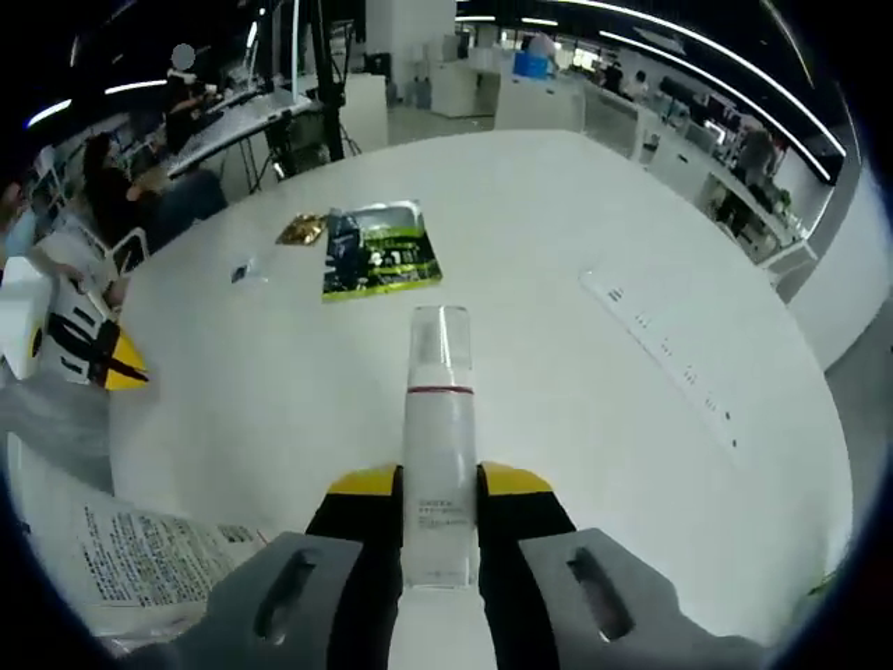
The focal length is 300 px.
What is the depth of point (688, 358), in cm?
24.6
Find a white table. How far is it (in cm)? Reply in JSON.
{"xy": [586, 224], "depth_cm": 36.4}
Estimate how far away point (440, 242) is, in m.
0.318
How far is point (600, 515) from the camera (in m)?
0.166
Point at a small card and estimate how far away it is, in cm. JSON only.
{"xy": [250, 271], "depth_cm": 29.0}
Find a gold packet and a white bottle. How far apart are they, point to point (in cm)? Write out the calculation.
Gold packet: at (302, 226), depth ≈ 33.2 cm
White bottle: at (438, 447), depth ≈ 10.0 cm
Offset across the image ≈ 25.3 cm
Depth offset = 33.2 - 10.0 = 23.2 cm
Straight-line distance = √(offset across the image² + depth offset²) = √(25.3² + 23.2²) = 34.3 cm
